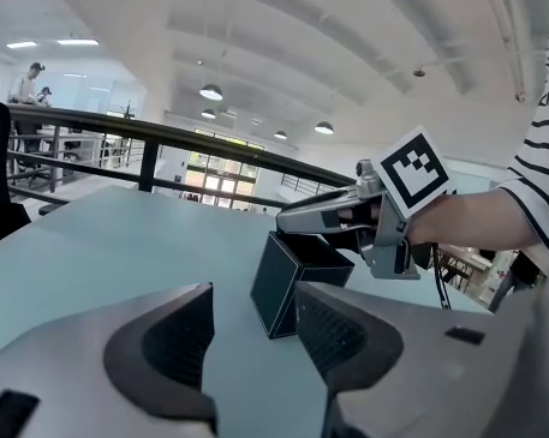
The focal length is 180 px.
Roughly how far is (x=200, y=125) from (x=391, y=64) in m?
6.17

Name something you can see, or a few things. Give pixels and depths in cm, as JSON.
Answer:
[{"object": "dark square pen holder", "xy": [281, 292], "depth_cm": 21.9}]

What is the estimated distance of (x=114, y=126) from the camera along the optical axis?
491mm

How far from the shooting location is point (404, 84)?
129.69 inches

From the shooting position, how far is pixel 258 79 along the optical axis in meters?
4.45

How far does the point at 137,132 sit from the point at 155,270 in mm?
602

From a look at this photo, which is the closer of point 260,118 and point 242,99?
point 242,99

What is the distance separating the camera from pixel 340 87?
4253 mm

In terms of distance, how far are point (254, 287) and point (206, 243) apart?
19.0cm

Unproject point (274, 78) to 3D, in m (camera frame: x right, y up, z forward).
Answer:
(0.066, 4.059, 4.344)

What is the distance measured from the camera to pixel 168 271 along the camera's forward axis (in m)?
0.28

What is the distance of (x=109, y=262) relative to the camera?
0.780 feet

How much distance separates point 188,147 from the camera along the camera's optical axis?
665mm

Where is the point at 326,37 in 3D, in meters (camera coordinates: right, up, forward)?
(1.175, 3.704, 2.637)

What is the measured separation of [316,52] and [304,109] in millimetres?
2683

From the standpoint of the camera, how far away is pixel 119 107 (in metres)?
3.43

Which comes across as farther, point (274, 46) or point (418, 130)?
point (274, 46)

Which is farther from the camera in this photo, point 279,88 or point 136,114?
point 279,88
